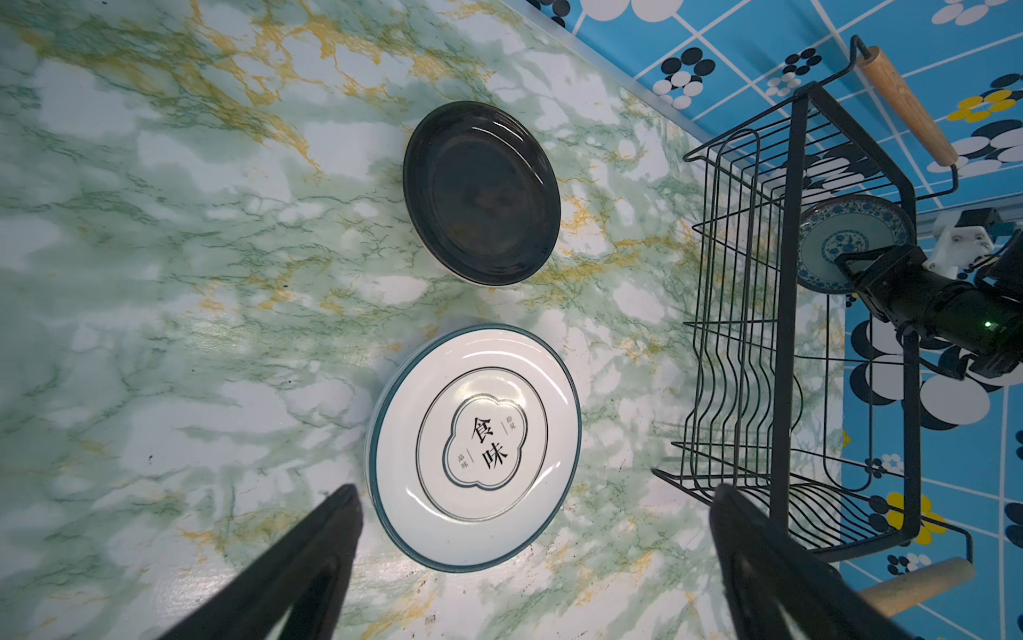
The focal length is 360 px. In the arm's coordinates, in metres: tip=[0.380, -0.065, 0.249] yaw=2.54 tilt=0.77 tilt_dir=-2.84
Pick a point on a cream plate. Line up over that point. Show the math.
Cream plate: at (477, 421)
Where the gripper would land: (393, 402)
Offset right in the image ~ 0.070 m
Offset up in the image ~ -0.021 m
Image right, in the arm's axes = (cos(yaw), sin(yaw)) = (cos(2.54), sin(2.54)) = (-0.824, 0.566)
Image up, in the arm's axes = (-sin(yaw), cos(yaw)) = (-0.566, -0.824)
Move = offset right * image right + offset up * image up = 0.070 * (-0.824, 0.566) + (-0.021) * (-0.566, -0.824) = (-0.046, 0.057) m
New position = tip + move = (0.380, -0.065) + (-0.046, 0.057) = (0.334, -0.008) m
Distance to move = sqrt((-0.046)**2 + 0.057**2) = 0.073 m
Lined up to begin with (within 0.02 m)? 0.073 >= 0.02, so no
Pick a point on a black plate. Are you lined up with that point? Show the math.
Black plate: at (481, 185)
Where the gripper would land: (393, 402)
Offset right in the image ~ 0.073 m
Offset up in the image ~ 0.175 m
Image right, in the arm's axes = (cos(yaw), sin(yaw)) = (cos(2.54), sin(2.54)) = (-0.824, 0.566)
Image up, in the arm's axes = (-sin(yaw), cos(yaw)) = (-0.566, -0.824)
Move = offset right * image right + offset up * image up = 0.073 * (-0.824, 0.566) + 0.175 * (-0.566, -0.824) = (-0.159, -0.103) m
New position = tip + move = (0.380, -0.065) + (-0.159, -0.103) = (0.221, -0.168) m
Distance to move = sqrt((-0.159)**2 + (-0.103)**2) = 0.189 m
Lined up (within 0.02 m)? 0.189 >= 0.02, so no
